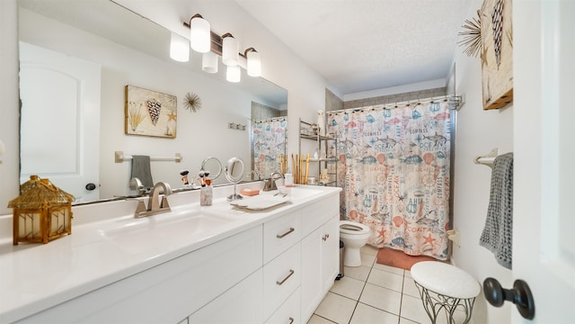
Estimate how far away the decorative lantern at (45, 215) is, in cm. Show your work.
Opposite edges: (36, 176), (36, 243)
True span: about 22.3 cm
Apparent span = 243 - 176 = 67 px
Focal length: about 200 px
Distance = focal length * true span / apparent span = 200 * 22.3 / 67 = 66.6 cm
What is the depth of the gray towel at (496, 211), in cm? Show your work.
Opposite edges: (503, 153), (501, 266)
True span: about 35.5 cm
Apparent span = sqrt((503 - 501)^2 + (266 - 153)^2) = 113 px
Distance = focal length * true span / apparent span = 200 * 35.5 / 113 = 62.8 cm
